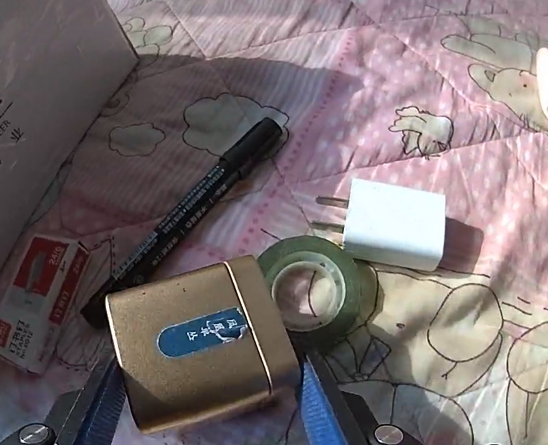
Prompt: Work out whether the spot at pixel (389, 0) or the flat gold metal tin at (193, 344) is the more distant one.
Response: spot at pixel (389, 0)

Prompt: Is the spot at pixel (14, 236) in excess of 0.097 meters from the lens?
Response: Yep.

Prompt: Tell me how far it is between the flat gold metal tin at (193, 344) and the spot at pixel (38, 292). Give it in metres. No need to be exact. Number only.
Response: 0.11

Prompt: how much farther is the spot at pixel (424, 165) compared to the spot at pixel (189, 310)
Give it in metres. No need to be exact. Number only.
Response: 0.07

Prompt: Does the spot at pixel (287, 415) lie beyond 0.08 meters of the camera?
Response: Yep.

